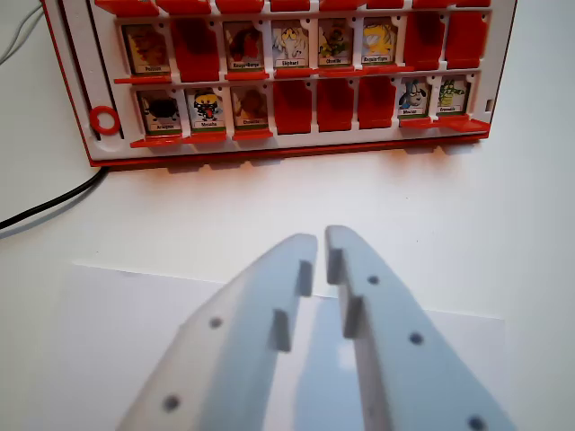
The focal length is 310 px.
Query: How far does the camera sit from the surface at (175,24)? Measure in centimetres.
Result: 19.7 centimetres
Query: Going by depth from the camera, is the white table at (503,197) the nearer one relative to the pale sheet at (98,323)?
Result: nope
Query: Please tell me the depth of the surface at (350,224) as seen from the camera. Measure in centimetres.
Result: 23.0 centimetres
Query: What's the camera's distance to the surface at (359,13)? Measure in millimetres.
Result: 206 millimetres
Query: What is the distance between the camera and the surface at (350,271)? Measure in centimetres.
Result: 8.3 centimetres
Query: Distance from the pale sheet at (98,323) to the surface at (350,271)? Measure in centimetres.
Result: 18.8 centimetres
